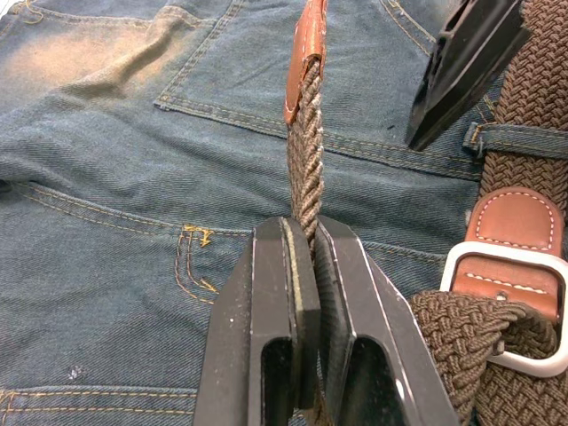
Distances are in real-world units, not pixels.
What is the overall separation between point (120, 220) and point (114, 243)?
0.014 metres

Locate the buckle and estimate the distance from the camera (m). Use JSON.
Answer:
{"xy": [523, 302], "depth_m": 0.126}

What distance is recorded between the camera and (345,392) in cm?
6.4

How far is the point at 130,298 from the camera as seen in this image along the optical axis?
174mm

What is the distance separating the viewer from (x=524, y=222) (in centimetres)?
14.2

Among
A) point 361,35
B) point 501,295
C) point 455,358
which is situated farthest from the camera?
point 361,35

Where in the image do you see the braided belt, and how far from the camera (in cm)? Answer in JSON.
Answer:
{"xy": [305, 169], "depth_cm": 8.8}

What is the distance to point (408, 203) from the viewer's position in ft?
0.555

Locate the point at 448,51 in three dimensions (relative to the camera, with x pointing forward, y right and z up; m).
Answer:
(0.119, 0.058, 0.056)

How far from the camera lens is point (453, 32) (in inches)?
4.72

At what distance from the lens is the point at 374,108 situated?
209 mm

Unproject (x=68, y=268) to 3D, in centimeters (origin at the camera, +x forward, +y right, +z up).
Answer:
(19.1, -11.6, -3.1)

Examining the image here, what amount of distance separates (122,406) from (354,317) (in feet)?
0.452

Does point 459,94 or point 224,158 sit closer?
point 459,94

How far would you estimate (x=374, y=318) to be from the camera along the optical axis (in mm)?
60

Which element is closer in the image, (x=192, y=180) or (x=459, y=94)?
(x=459, y=94)

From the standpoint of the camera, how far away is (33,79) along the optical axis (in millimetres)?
295

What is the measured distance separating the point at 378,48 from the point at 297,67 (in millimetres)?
168

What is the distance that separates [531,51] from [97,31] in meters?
0.340
